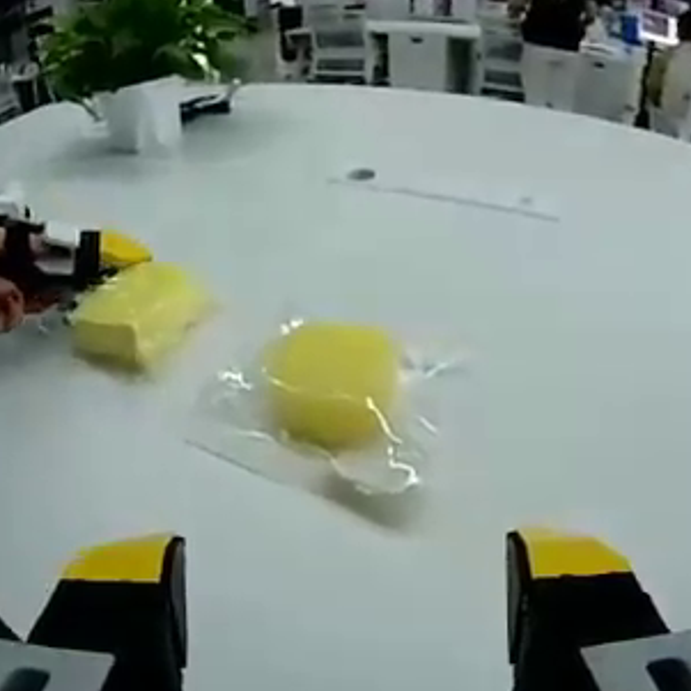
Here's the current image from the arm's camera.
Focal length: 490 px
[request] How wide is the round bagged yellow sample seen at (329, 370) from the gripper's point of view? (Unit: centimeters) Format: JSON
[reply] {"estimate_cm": 8}
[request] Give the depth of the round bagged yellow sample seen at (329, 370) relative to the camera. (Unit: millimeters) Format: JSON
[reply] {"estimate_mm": 285}
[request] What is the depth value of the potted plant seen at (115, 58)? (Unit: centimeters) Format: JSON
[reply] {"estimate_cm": 63}
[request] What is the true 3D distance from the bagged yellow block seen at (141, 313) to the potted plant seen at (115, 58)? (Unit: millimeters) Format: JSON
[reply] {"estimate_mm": 563}
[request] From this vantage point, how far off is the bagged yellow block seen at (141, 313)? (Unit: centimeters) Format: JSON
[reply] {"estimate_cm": 34}
